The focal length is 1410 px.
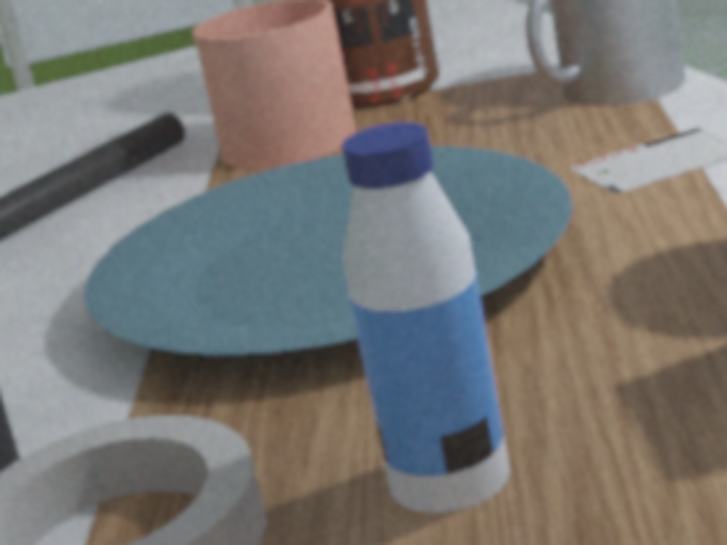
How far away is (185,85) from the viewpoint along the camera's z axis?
1.141 meters

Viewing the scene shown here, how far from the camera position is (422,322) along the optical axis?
1.595ft

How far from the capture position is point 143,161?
3.135 ft

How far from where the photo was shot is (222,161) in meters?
0.936

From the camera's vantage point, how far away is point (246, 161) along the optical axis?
2.989ft

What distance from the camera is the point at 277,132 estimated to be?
895 mm
